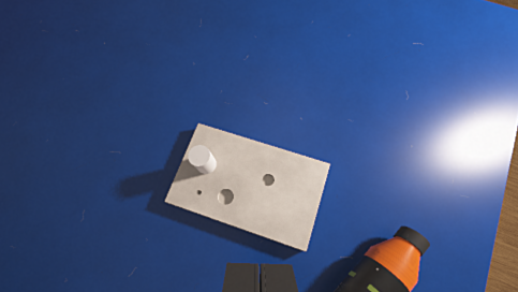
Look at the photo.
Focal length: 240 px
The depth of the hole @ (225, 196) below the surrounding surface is 0.6 cm.
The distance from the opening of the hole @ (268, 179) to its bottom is 0.7 cm.
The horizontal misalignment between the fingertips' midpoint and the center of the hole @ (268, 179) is 8.2 cm.
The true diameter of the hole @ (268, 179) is 1.5 cm.
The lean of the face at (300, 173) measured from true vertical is 90 deg.
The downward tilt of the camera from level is 70 deg.
